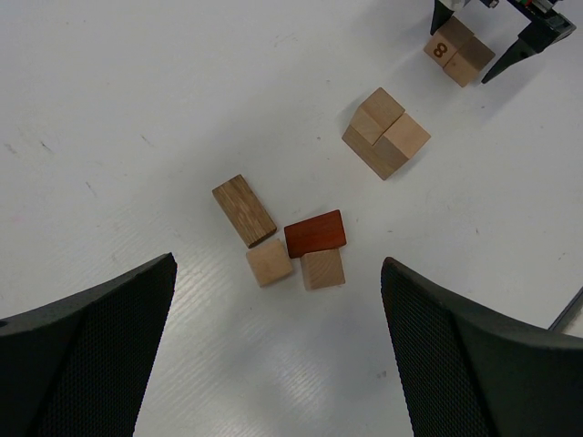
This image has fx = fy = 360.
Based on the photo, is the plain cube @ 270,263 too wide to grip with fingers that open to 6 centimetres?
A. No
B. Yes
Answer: A
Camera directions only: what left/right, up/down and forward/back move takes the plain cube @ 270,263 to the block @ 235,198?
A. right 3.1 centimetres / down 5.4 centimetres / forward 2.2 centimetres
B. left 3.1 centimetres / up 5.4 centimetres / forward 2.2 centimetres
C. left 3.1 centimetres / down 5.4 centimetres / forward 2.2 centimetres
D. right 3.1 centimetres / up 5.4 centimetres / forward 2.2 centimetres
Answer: B
